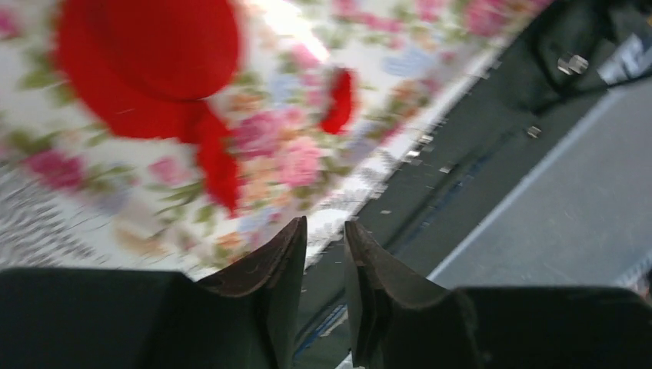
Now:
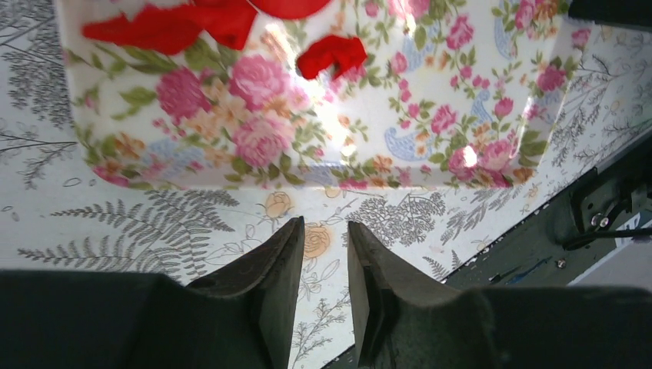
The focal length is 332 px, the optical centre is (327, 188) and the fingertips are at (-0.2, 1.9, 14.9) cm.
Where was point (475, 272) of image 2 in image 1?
[423, 168]
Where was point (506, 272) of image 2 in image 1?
[462, 157]
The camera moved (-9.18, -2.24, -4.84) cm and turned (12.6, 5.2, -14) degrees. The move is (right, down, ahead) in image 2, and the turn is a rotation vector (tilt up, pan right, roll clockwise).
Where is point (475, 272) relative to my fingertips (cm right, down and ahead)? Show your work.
In image 1: (423, 168)
Lens distortion: small
With the camera's turn undone = (423, 168) rotated by (-12.6, -5.2, 14) degrees = (386, 261)
Parallax in x = 386 - 475 = -89 px
Pixels from centre = 386 - 327 = 59 px
Depth = (focal length × move right - pixels from centre × move ahead) / parallax = (332 × (-9.18) - 59 × (-4.84)) / (-89) = (-3047.76 - (-285.56)) / (-89) = -2762.2 / (-89) = 31.0 cm
Right of the camera ≈ 13.9 cm
Down from the camera ≈ 8.0 cm
From the fingertips = (right, down, depth) - fingertips = (13.9, 8.0, 31.0) - (-0.2, 1.9, 14.9) = (14.1, 6.1, 16.1) cm
Between the fingers? no
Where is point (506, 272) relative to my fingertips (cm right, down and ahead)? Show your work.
In image 1: (462, 157)
Lens distortion: small
With the camera's turn undone = (462, 157) rotated by (-12.6, -5.2, 14) degrees = (424, 259)
Parallax in x = 424 - 506 = -82 px
Pixels from centre = 424 - 327 = 97 px
Depth = (focal length × move right - pixels from centre × move ahead) / parallax = (332 × (-9.18) - 97 × (-4.84)) / (-82) = (-3047.76 - (-469.48)) / (-82) = -2578.28 / (-82) = 31.4 cm
Right of the camera ≈ 17.0 cm
Down from the camera ≈ 8.1 cm
From the fingertips = (right, down, depth) - fingertips = (17.0, 8.1, 31.4) - (-0.2, 1.9, 14.9) = (17.2, 6.2, 16.5) cm
Between the fingers? no
